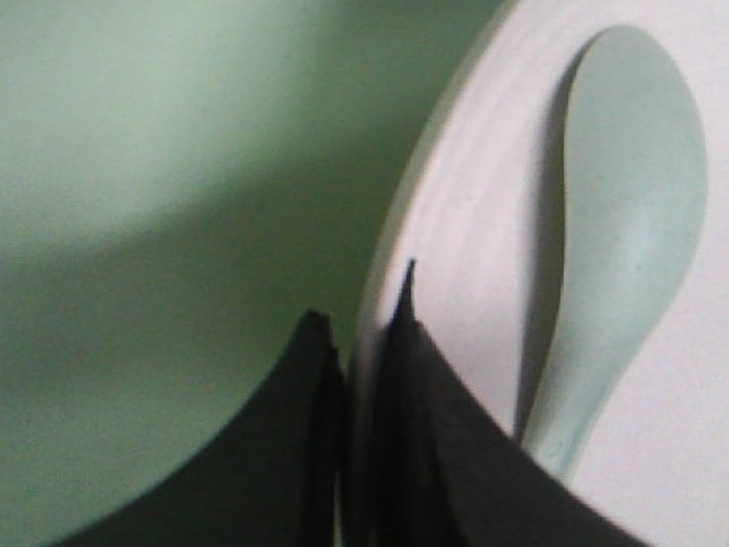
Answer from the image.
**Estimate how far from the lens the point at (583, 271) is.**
17.0 cm

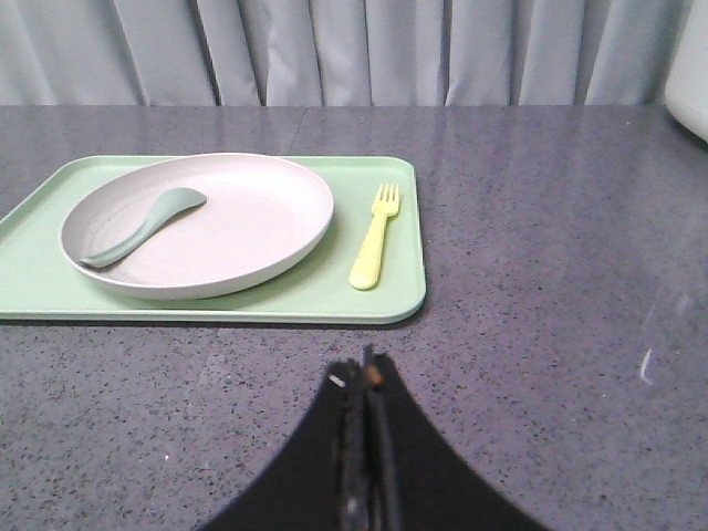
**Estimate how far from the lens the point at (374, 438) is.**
8.5 cm

